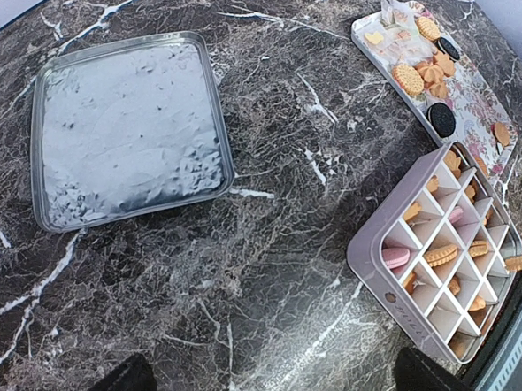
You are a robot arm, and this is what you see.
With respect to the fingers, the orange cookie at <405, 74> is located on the right.
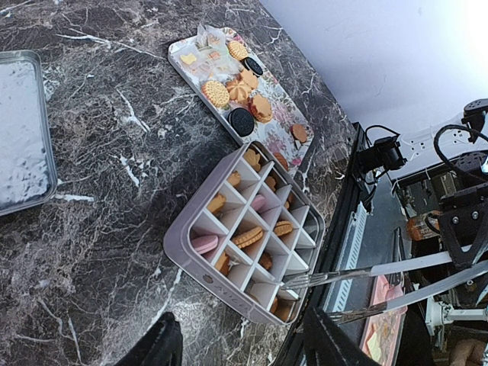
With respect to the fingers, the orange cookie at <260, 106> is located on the right.
